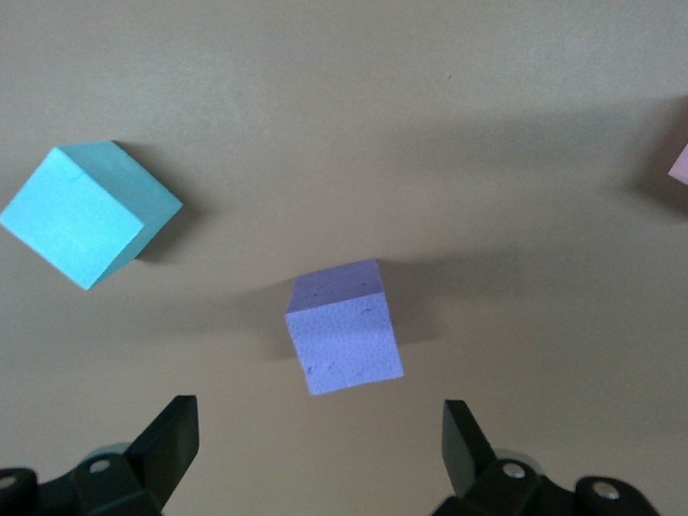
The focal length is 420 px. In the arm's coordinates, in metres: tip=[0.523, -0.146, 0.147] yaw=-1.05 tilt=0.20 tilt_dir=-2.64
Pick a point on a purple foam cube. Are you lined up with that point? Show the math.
Purple foam cube: at (338, 312)
Going straight down, the gripper lands at: (330, 320)
Gap right in the image ≈ 0.004 m
Gap up in the image ≈ 0.006 m
Image right, in the arm's axes = (cos(yaw), sin(yaw)) = (cos(-1.05), sin(-1.05)) = (0.498, -0.867)
Image up, in the arm's axes = (-sin(yaw), cos(yaw)) = (0.867, 0.498)
Move = gap right × image right + gap up × image up = 0.004 × (0.498, -0.867) + 0.006 × (0.867, 0.498) = (0.007, 0.000) m
New position = tip + move = (0.523, -0.146) + (0.007, 0.000) = (0.530, -0.146) m
Length of the move = √(0.007² + 0.000²) = 0.007 m
Lined up (within 0.02 m)? 0.007 < 0.02, so yes
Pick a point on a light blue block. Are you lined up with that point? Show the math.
Light blue block: at (89, 209)
Going straight down, the gripper lands at: (330, 320)
Gap right in the image ≈ -0.133 m
Gap up in the image ≈ 0.072 m
Image right, in the arm's axes = (cos(yaw), sin(yaw)) = (cos(-1.05), sin(-1.05)) = (0.498, -0.867)
Image up, in the arm's axes = (-sin(yaw), cos(yaw)) = (0.867, 0.498)
Move = gap right × image right + gap up × image up = -0.133 × (0.498, -0.867) + 0.072 × (0.867, 0.498) = (-0.004, 0.151) m
New position = tip + move = (0.523, -0.146) + (-0.004, 0.151) = (0.519, 0.005) m
Length of the move = √((-0.004)² + 0.151²) = 0.151 m
Lined up (within 0.02 m)? 0.151 ≥ 0.02, so no
